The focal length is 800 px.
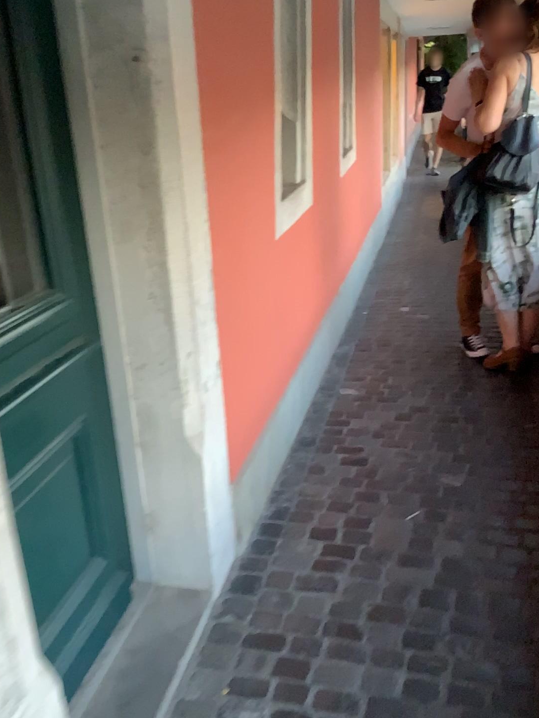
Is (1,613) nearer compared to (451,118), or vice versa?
(1,613)

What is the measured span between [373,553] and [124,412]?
3.00 feet

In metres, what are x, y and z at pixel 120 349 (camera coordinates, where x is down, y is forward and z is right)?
(-0.03, 2.06, -0.39)

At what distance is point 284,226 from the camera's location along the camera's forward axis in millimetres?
3174

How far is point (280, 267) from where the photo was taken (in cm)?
307

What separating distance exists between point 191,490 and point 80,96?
1.04 m

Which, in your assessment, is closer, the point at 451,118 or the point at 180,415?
the point at 180,415

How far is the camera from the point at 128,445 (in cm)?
215

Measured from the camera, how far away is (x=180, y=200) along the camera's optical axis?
1.98 metres

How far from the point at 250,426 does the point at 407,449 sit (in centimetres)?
82

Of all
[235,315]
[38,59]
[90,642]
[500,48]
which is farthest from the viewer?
[500,48]

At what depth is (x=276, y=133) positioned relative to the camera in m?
2.94

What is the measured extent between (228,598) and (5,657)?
1170 mm

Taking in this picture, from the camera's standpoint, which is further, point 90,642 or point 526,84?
point 526,84

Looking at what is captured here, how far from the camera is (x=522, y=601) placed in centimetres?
219

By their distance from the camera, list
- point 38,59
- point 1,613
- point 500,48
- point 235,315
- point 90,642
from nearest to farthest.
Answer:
point 1,613
point 38,59
point 90,642
point 235,315
point 500,48

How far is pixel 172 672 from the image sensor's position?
6.37 feet

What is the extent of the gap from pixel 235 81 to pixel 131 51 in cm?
62

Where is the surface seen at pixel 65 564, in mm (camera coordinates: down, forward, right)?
(490, 1860, -487)

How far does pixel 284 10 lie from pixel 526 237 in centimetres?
152

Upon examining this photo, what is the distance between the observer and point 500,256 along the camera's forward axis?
377cm

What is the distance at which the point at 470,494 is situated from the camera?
279cm

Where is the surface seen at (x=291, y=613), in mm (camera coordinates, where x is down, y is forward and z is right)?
(708, 2193, 62)
